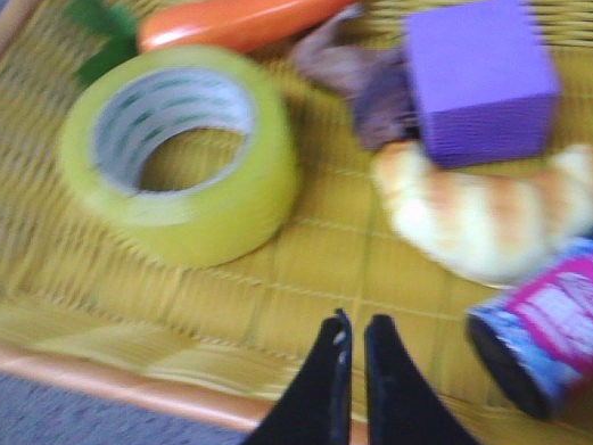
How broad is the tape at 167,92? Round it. 11 cm
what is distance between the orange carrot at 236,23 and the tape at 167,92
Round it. 6 cm
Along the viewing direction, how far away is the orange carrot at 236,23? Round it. 33 cm
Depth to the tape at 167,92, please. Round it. 31 cm
